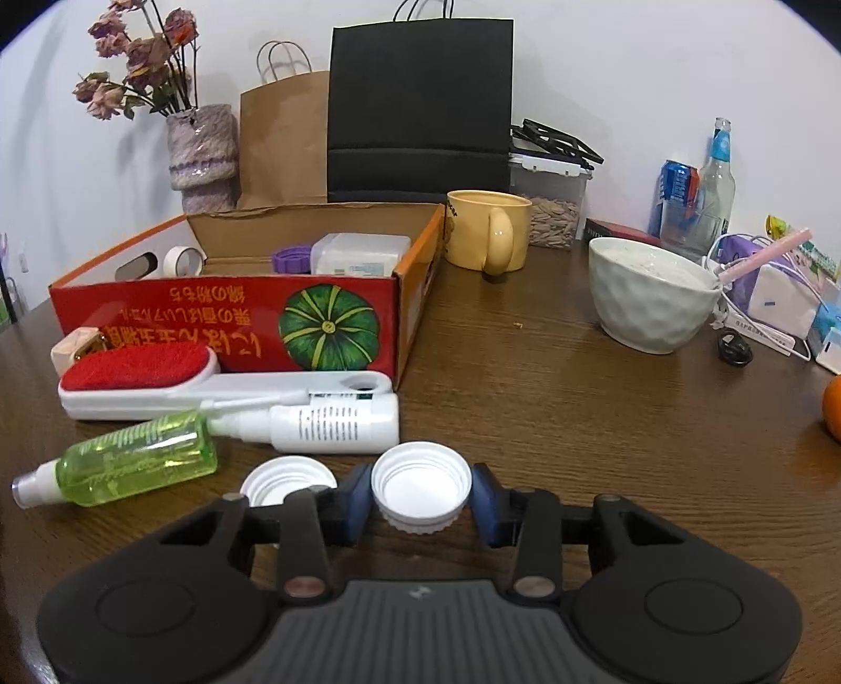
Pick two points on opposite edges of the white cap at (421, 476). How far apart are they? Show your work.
Physical size ≈ 3.3 cm
Opposite edges: (421, 441), (421, 534)
Size in pixels = 534 − 441 = 93 px
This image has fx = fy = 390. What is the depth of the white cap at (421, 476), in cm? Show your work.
Distance from the camera = focal length × physical size / size in pixels = 390 × 3.3 / 93 = 13.8 cm
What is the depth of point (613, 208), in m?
0.532
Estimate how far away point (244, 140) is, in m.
0.540
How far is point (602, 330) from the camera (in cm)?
30.2
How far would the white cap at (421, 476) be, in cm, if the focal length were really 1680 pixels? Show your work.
Distance from the camera = focal length × physical size / size in pixels = 1680 × 3.3 / 93 = 59.6 cm
